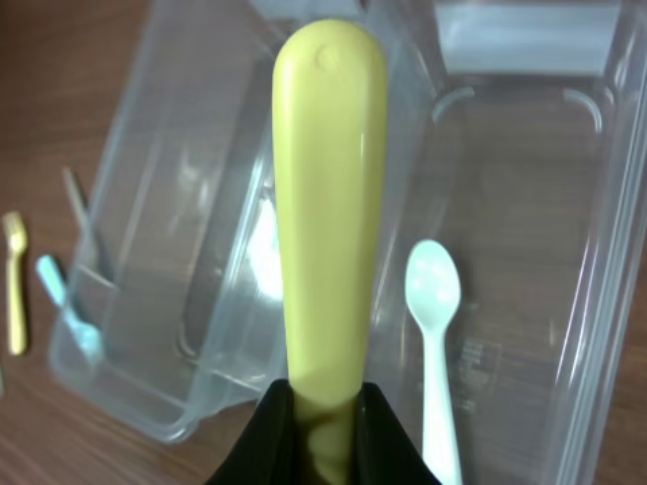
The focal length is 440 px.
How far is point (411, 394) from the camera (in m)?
0.270
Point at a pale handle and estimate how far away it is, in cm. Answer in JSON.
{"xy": [12, 271], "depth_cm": 47.1}
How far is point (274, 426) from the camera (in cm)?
7.1
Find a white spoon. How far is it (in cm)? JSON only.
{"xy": [432, 287], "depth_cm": 27.0}
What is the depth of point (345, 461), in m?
0.086
